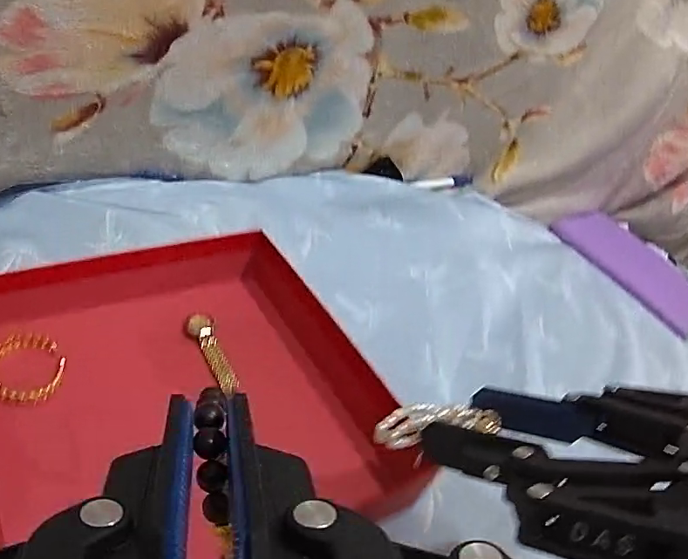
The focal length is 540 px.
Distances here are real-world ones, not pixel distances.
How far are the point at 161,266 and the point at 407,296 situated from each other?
21.5cm

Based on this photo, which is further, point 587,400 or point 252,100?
point 252,100

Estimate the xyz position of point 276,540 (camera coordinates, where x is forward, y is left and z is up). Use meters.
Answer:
(0.077, 0.009, -0.041)

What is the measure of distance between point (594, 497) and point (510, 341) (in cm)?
35.1

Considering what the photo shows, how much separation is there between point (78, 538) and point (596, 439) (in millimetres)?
211

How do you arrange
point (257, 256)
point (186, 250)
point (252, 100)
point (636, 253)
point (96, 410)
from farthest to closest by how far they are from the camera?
point (636, 253) > point (252, 100) > point (257, 256) > point (186, 250) > point (96, 410)

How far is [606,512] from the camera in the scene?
127mm

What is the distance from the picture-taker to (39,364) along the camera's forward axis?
31.9 centimetres

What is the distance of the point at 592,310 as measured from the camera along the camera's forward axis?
56.9cm

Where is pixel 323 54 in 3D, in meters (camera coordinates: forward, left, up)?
(0.482, 0.011, 0.213)

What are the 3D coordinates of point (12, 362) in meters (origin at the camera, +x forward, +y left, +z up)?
(0.311, 0.222, -0.059)

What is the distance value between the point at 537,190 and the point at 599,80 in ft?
0.566

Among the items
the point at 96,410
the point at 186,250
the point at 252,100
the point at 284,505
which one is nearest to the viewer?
the point at 284,505

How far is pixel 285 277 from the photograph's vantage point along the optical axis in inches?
15.91

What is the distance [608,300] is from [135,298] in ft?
1.733

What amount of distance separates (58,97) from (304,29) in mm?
230

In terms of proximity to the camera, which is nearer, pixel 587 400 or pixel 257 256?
pixel 587 400

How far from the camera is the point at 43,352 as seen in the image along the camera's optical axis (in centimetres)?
32.8

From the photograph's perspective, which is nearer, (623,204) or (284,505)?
(284,505)

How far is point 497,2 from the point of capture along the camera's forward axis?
1.649 feet

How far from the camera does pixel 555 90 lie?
2.020 ft

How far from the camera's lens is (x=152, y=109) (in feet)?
1.487

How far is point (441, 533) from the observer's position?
30.7 cm
